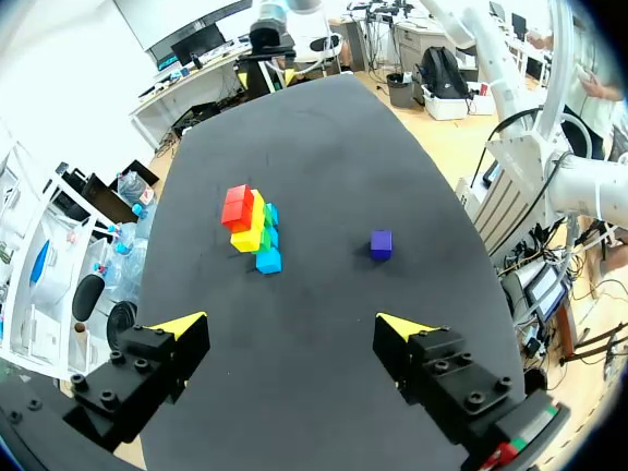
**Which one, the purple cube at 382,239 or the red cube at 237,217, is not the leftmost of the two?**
the purple cube

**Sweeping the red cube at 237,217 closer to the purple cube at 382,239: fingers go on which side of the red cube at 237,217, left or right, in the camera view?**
left

